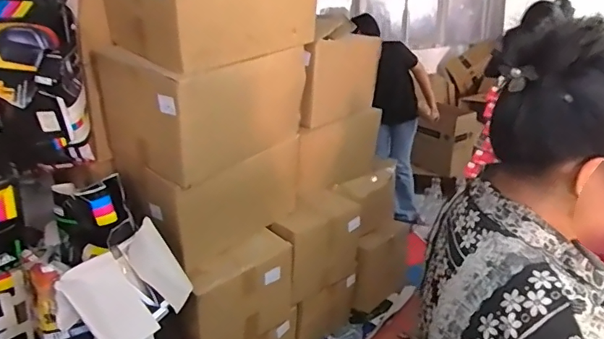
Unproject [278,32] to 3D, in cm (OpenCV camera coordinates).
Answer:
(-7.0, -40.0, 139.0)

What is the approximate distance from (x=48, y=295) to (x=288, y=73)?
88.7 centimetres

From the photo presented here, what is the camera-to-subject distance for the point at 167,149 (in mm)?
1381

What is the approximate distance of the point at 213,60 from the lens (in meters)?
1.26

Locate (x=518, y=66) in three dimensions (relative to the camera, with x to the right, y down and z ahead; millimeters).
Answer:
(242, -116, 533)

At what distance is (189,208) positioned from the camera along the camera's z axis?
141.8cm

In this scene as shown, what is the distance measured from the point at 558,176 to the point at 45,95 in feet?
3.73

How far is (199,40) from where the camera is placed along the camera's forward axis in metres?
1.20

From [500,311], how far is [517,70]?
27.3 centimetres

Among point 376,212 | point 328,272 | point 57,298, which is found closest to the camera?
point 57,298

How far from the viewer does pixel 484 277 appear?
1.796 feet

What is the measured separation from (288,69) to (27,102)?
0.72m

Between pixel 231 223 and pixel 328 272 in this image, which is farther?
pixel 328 272

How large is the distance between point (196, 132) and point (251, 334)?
0.71m

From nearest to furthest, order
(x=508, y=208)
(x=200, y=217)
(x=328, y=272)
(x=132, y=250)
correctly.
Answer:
(x=508, y=208) → (x=132, y=250) → (x=200, y=217) → (x=328, y=272)

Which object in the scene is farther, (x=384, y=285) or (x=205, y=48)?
(x=384, y=285)

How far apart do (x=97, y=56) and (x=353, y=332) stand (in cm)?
154.1

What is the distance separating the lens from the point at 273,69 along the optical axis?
144.0 cm

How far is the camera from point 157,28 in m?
1.13

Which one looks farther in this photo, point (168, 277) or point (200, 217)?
point (200, 217)

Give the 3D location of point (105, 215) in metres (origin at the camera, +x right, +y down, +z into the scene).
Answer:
(-0.526, 0.122, 1.281)

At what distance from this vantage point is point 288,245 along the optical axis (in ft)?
5.32

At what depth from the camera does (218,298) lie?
1460 mm
